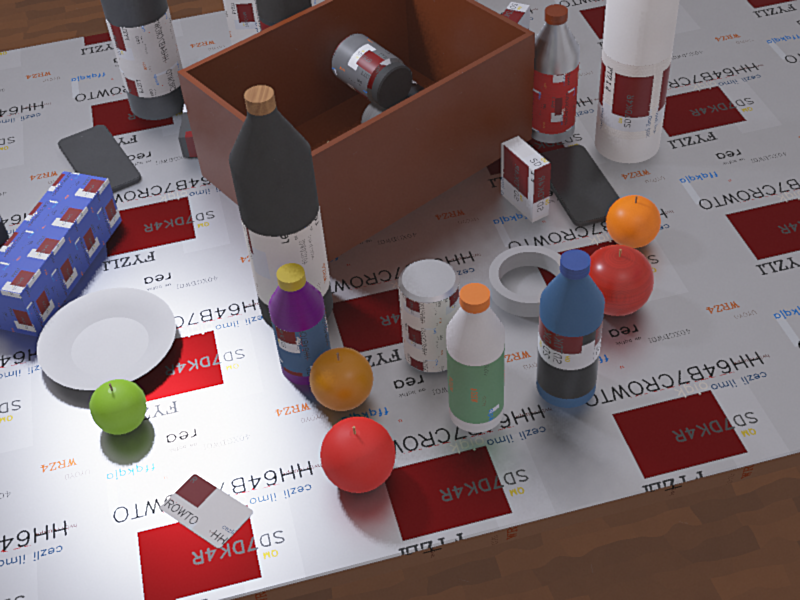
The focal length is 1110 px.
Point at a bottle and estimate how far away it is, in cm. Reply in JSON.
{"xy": [475, 362], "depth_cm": 111.9}
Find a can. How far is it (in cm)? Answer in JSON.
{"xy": [427, 312], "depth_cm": 118.8}
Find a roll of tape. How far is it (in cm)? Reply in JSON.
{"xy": [515, 261], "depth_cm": 136.6}
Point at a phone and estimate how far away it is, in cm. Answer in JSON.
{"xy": [580, 185], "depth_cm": 146.3}
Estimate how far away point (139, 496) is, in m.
1.168
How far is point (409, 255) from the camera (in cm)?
140.1
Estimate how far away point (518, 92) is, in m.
1.474
